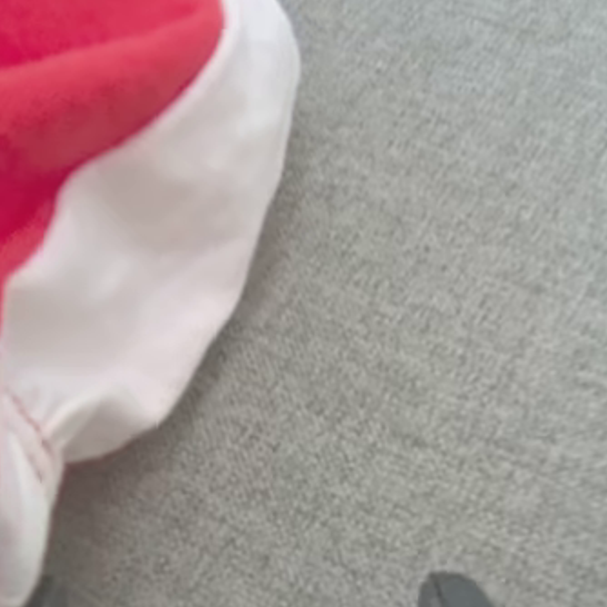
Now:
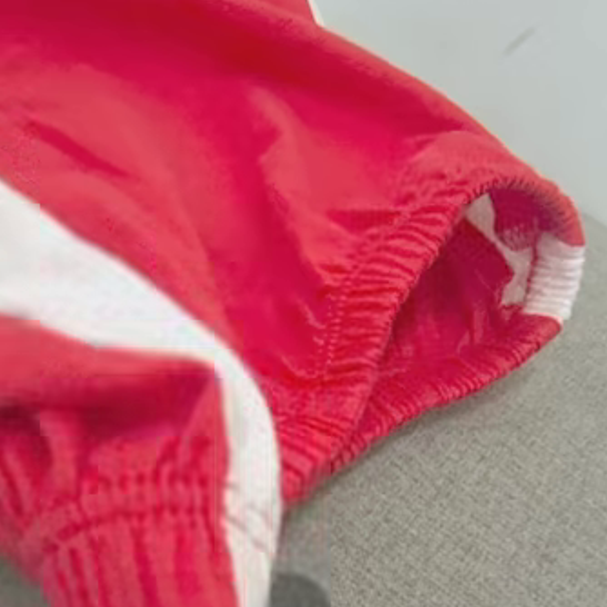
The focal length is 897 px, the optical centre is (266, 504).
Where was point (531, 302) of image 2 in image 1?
moved
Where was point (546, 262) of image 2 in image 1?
moved
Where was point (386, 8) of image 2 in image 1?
out of view
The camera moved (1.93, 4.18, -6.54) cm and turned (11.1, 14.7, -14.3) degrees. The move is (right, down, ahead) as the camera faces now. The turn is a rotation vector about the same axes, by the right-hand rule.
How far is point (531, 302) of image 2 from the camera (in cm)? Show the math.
Match in image 1: it moved, so can't triangulate
Estimated depth ≈ 20.7 cm
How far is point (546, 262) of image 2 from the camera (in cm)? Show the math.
Match in image 1: it moved, so can't triangulate
Estimated depth ≈ 20.3 cm
